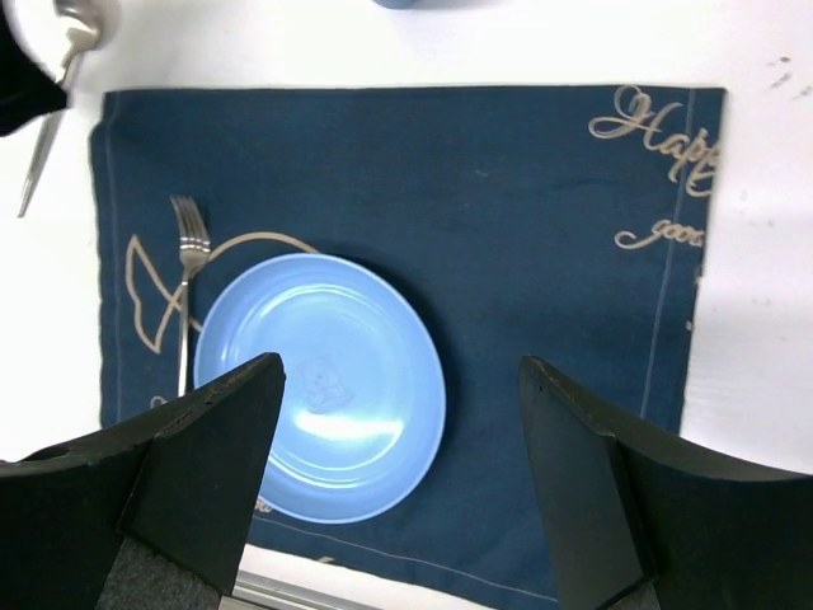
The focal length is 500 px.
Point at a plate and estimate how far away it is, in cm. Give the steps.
Pixel: (362, 416)
Opposite edges: (257, 264), (396, 503)
Span in the image = √((396 − 257)² + (503 − 264)²) = 276 px
Real span ≈ 19.8 cm
Depth = focal length × real span ÷ span in the image = 500 × 19.8 ÷ 276 = 35.9 cm
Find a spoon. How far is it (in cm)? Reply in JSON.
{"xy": [89, 19], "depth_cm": 40.8}
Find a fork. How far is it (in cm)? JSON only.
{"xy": [196, 247], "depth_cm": 39.9}
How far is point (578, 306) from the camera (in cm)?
32.4
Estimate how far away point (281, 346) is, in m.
0.385
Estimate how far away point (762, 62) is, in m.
0.284
